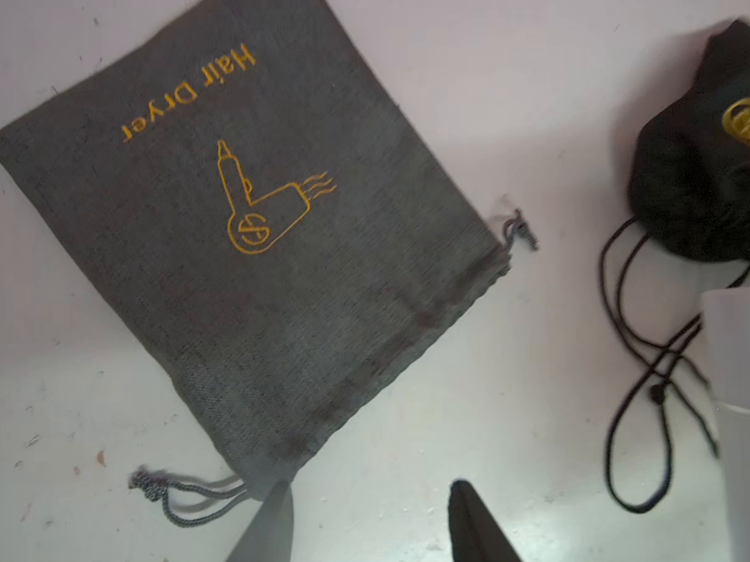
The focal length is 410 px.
Query: Would pushing the flat grey pouch at (251, 216) toward the gripper mean moving it rightward in the camera's view?
Result: yes
Query: Mirror this picture across its horizontal midline: is the flat grey pouch at (251, 216) now right or left of centre?
Result: left
